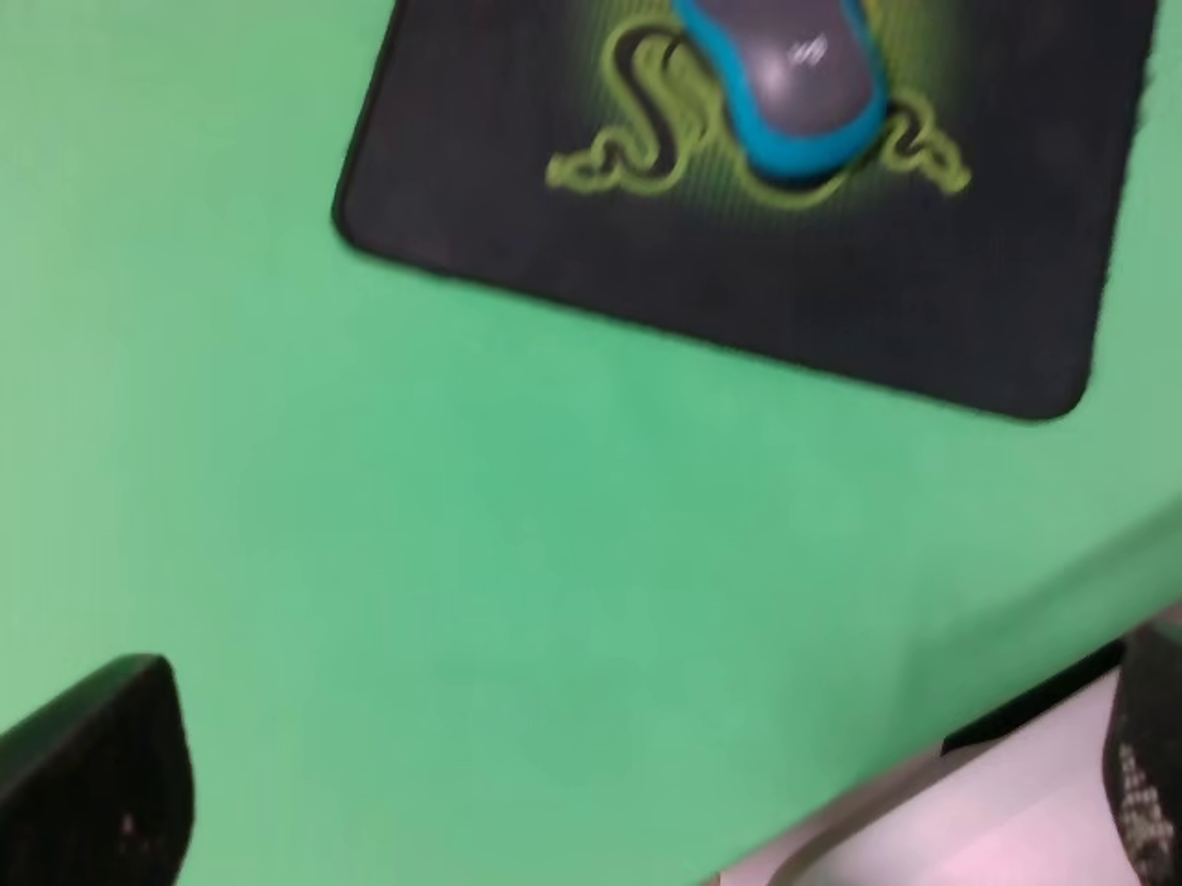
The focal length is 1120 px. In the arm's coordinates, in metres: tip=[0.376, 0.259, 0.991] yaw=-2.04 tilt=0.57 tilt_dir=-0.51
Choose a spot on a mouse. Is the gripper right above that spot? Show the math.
Mouse: pixel (798, 63)
Going straight down, the gripper lands at: (587, 665)
Gap right in the image ~ 0.073 m
Gap up in the image ~ 0.199 m
Image right, in the arm's axes = (cos(yaw), sin(yaw)) = (cos(-2.04), sin(-2.04)) = (-0.452, -0.892)
Image up, in the arm's axes = (-sin(yaw), cos(yaw)) = (0.892, -0.452)
Move = gap right * image right + gap up * image up = 0.073 * (-0.452, -0.892) + 0.199 * (0.892, -0.452) = (0.145, -0.155) m
New position = tip + move = (0.376, 0.259) + (0.145, -0.155) = (0.521, 0.104) m
Length of the move = sqrt(0.145**2 + (-0.155)**2) = 0.212 m
Lined up (within 0.02 m)? 0.212 >= 0.02, so no
